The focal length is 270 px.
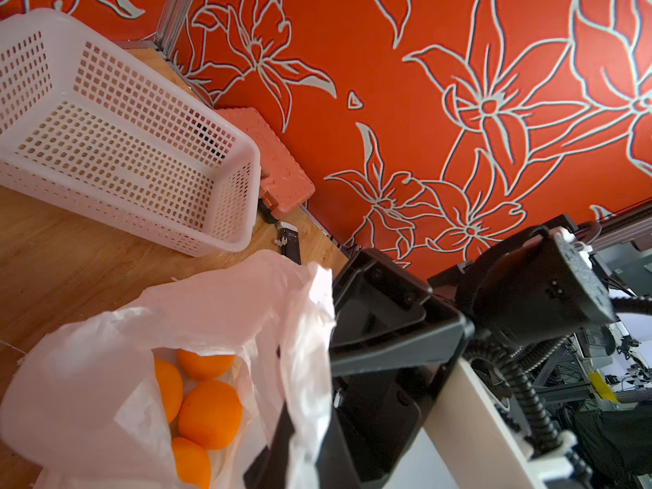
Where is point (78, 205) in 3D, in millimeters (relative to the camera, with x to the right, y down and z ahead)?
(-315, -46, 325)

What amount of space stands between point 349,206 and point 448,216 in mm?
263

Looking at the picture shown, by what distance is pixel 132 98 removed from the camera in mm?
435

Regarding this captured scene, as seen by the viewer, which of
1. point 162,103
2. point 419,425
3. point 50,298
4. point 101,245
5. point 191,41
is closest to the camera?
point 419,425

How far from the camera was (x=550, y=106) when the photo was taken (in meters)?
0.57

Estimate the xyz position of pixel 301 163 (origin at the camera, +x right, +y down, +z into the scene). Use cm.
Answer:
(-7.2, -21.7, 76.7)

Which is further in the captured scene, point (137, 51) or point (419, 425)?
point (137, 51)

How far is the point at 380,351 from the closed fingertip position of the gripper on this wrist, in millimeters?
44

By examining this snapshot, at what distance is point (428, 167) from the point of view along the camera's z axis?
2.258 feet

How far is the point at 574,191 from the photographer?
0.64 meters

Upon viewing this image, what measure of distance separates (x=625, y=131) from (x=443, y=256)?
1.372 feet

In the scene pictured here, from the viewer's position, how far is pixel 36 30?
1.070 ft

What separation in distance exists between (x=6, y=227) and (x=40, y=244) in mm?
34

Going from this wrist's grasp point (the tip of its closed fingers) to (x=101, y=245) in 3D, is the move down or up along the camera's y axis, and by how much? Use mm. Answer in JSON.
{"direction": "up", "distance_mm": 46}

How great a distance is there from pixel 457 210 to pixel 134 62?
2.431 ft

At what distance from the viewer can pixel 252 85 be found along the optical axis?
688mm

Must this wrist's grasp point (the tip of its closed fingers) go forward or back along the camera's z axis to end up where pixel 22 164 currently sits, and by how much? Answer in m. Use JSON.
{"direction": "forward", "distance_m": 0.156}

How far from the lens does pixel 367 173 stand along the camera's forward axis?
0.73 metres

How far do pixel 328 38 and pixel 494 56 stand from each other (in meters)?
0.34

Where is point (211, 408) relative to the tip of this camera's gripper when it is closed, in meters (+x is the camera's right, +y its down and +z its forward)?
(-0.133, 0.137, 0.231)

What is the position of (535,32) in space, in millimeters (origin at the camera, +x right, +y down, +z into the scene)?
(378, -362, 514)

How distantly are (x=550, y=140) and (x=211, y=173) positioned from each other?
708 mm

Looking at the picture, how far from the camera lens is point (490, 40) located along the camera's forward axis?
53.4cm

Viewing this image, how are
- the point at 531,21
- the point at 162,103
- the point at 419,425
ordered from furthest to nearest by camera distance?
1. the point at 531,21
2. the point at 162,103
3. the point at 419,425

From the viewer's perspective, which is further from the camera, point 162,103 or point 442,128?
point 442,128

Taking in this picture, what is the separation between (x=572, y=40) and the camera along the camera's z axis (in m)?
0.51

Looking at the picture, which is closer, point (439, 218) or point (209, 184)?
point (209, 184)
